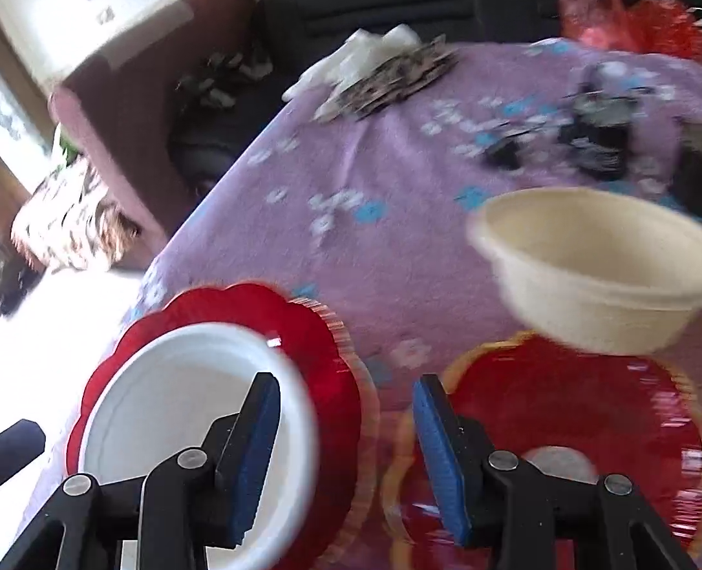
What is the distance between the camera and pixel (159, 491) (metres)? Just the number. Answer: 0.062
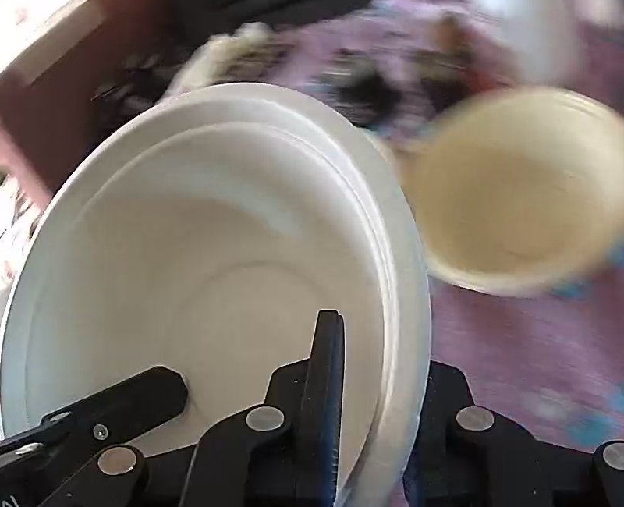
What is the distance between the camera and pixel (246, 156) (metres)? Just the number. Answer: 0.150
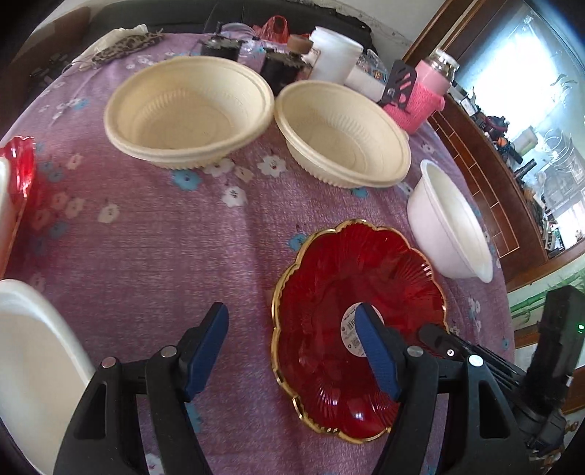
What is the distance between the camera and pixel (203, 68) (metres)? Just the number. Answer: 0.163
